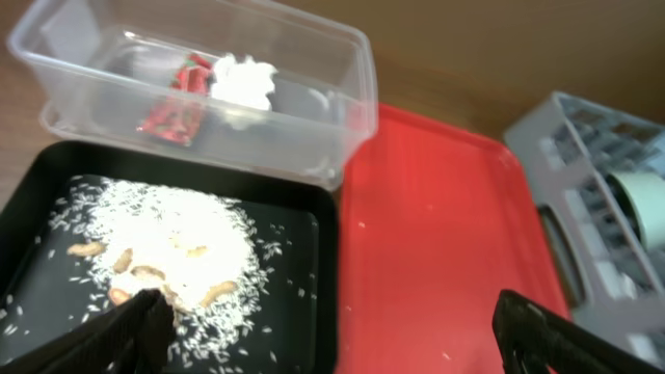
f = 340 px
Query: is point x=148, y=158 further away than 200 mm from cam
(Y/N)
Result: Y
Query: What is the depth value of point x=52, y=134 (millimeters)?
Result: ~331 mm
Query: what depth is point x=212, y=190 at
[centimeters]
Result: ~35.0 cm
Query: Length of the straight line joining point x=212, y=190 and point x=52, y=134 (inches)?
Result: ~6.5 in
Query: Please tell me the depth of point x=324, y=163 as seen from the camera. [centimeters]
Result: ~38.7 cm
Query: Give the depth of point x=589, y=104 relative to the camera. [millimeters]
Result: ~541 mm
